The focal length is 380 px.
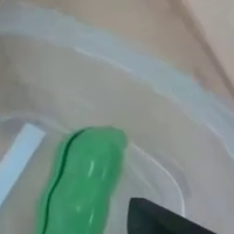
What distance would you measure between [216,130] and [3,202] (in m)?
0.102

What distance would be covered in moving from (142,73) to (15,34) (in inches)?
2.40

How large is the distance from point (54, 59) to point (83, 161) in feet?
0.261

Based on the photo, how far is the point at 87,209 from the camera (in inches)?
6.18

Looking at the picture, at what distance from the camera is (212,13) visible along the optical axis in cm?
24.1

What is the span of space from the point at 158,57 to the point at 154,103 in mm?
28

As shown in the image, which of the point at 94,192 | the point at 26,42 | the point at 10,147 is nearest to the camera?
the point at 94,192

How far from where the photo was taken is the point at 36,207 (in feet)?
0.599

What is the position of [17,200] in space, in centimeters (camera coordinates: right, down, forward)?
(-4.9, 4.2, 18.3)

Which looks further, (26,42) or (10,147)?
(26,42)

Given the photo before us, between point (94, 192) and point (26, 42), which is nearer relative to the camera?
point (94, 192)

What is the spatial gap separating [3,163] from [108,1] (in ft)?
0.383

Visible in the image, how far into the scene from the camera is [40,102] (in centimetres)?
20.2

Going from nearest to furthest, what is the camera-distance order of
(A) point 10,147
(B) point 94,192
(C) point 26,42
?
(B) point 94,192 → (A) point 10,147 → (C) point 26,42

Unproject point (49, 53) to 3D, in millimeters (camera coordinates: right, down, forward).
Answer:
(-39, -37, 222)

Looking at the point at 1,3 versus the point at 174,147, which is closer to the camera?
the point at 174,147

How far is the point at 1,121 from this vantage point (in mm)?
198

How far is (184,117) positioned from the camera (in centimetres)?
21.2

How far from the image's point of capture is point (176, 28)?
23.5 cm

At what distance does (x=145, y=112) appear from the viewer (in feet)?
0.699

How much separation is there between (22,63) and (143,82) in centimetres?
7.9

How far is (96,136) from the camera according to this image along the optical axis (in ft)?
0.572

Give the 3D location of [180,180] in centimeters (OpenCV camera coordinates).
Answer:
(3.0, 3.2, 19.8)
